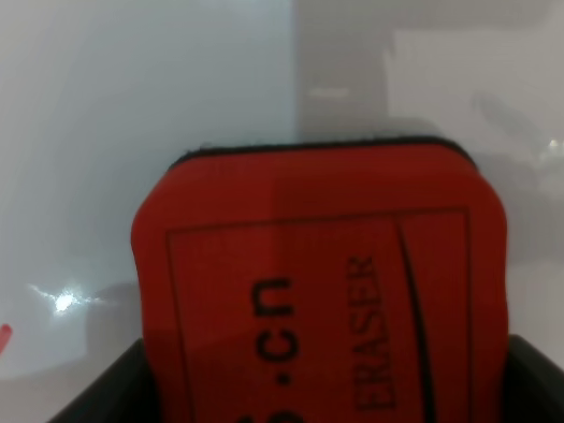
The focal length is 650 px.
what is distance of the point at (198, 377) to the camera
Seen from the camera, the point at (198, 377) lies at a depth of 4.1 inches.
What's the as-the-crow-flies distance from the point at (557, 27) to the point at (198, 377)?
The real-world distance between the point at (557, 27) and the point at (198, 377) is approximately 3.1 inches.
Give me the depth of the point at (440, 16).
Looking through the camera, the point at (440, 16) is about 4.1 inches away.
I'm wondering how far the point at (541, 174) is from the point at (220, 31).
From the point at (220, 31) to the point at (541, 174) it is 2.3 inches.
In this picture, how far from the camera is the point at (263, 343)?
The z-distance from the camera to the point at (263, 343) is 4.0 inches.
